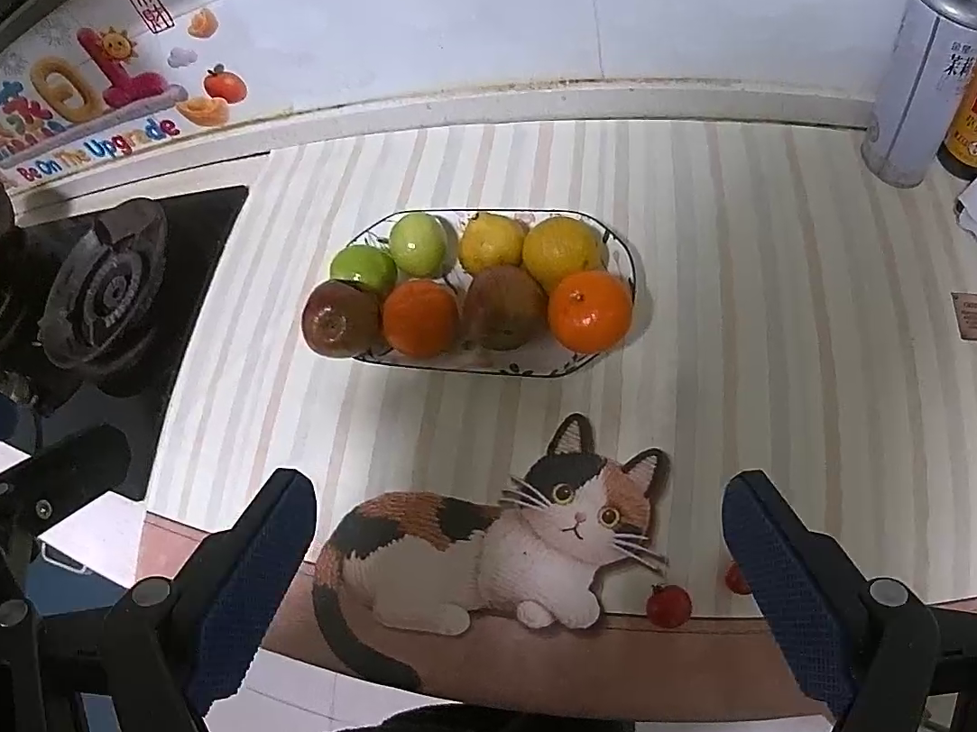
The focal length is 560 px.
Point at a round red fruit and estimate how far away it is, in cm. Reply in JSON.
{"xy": [668, 608], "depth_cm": 33.4}
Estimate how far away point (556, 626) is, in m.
0.362
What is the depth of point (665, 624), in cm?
33.2
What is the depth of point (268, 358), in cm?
51.5
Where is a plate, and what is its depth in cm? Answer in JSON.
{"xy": [543, 359], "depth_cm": 44.2}
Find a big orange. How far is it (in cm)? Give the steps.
Position in the image: (588, 310)
Edges: (548, 311), (631, 311)
Apparent size = 631 - 548 = 83 px
Real size ≈ 6.1 cm
Depth = focal length · real size / apparent size = 560 · 6.1 / 83 = 41.2 cm
